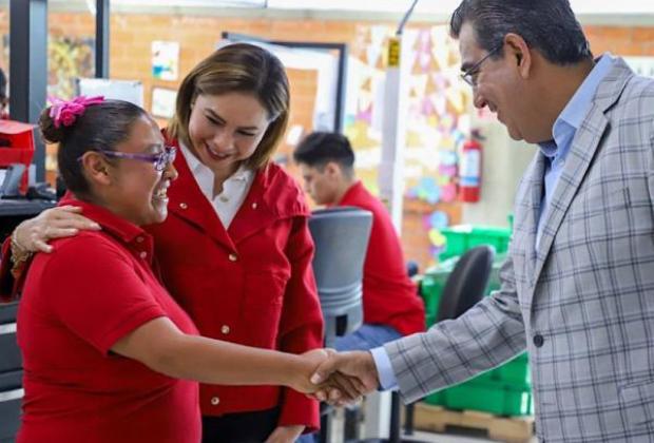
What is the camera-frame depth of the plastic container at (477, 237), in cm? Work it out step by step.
Edge pixels: (444, 243), (510, 236)
True size across the line of sight ≈ 35.8 cm
Size in pixels = √((510 - 444)² + (243 - 236)²) = 66 px
Focal length ≈ 910 px
Depth = focal length × true size / size in pixels = 910 × 35.8 / 66 = 493.6 cm
